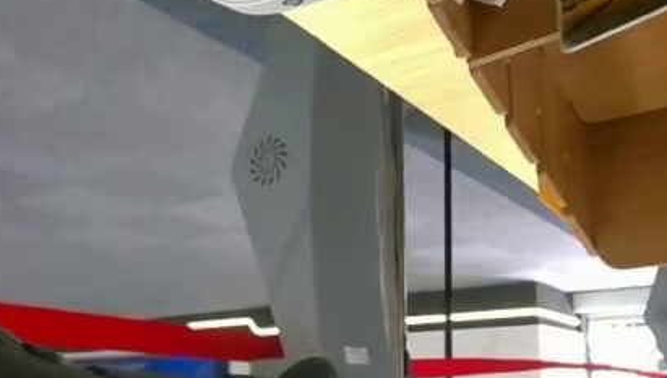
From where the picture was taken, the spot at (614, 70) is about 26.1 centimeters away.
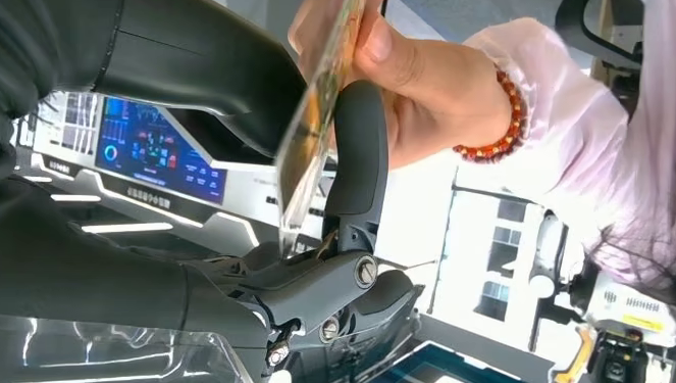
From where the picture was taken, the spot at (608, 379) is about 167.2 centimeters away.
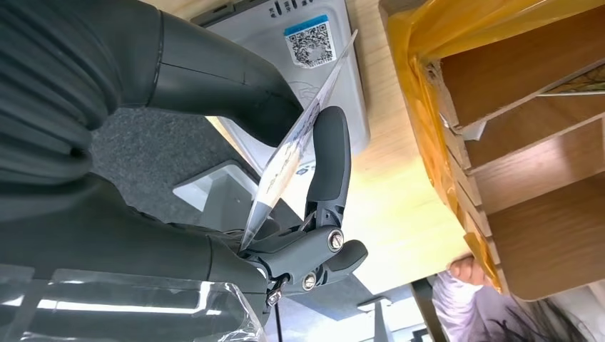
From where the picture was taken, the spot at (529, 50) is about 14.8 centimeters away.
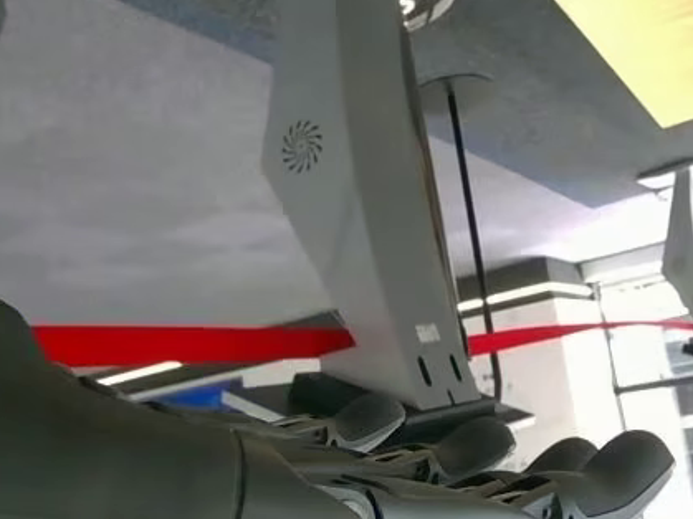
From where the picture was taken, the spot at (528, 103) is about 239.3 centimeters away.
